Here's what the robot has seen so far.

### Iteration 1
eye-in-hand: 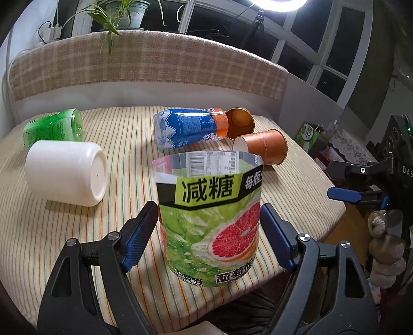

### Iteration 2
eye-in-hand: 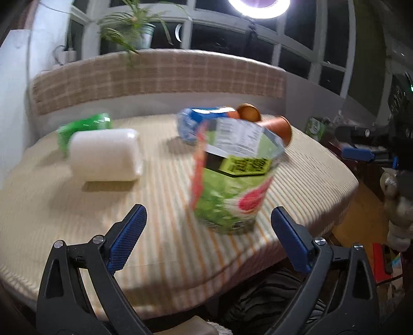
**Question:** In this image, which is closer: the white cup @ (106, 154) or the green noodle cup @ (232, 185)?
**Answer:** green noodle cup

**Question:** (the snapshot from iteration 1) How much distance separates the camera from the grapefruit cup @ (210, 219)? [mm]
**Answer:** 77

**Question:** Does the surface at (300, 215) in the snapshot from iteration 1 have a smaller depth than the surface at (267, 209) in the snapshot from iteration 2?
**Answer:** No

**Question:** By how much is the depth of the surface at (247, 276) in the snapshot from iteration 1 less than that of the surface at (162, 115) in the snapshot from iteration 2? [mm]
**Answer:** 291

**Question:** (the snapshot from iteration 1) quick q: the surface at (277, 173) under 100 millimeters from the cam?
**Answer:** No

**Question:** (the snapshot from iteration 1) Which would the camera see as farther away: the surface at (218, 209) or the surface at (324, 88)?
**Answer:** surface at (324, 88)

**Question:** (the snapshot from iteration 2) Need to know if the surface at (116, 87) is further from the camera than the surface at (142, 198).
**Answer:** Yes

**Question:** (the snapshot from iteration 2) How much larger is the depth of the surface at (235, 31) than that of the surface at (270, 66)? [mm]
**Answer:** 466

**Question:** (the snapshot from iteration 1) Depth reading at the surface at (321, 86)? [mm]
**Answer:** 1305

